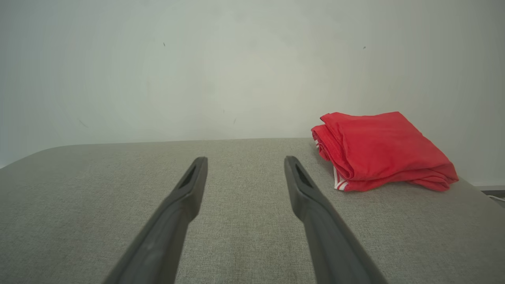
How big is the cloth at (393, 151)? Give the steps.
Actual size ≈ 18.2 cm
Opposite edges: (319, 151), (440, 151)
Size in pixels = 440 − 319 = 121 px
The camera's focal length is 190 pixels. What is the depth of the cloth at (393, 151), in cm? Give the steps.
Distance from the camera = focal length × actual size ÷ size in pixels = 190 × 18.2 ÷ 121 = 28.6 cm
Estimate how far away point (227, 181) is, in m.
0.31
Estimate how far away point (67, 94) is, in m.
0.63
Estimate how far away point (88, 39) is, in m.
0.55
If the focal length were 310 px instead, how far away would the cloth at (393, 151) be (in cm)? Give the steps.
Distance from the camera = focal length × actual size ÷ size in pixels = 310 × 18.2 ÷ 121 = 46.6 cm
